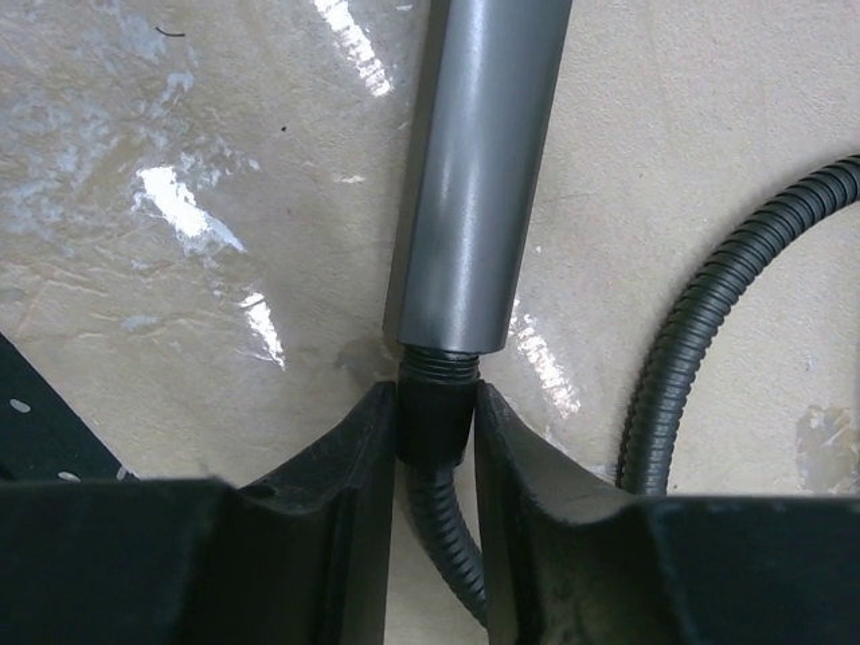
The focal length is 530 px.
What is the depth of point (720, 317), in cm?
15.3
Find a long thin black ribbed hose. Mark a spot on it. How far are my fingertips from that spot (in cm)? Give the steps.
Where the fingertips would meet: at (435, 394), depth: about 14.9 cm
Long thin black ribbed hose: at (831, 188), depth: about 15.1 cm
Ahead = object depth - fingertip depth = 15.1 - 14.9 = 0.2 cm
Right of the fingertips: about 11.4 cm
Down from the fingertips: about -5.9 cm
Total distance = sqrt(ahead^2 + right^2 + down^2) = sqrt(0.2^2 + 11.4^2 + (-5.9)^2) = 12.8 cm
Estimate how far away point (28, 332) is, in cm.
13.4
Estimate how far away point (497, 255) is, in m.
0.129
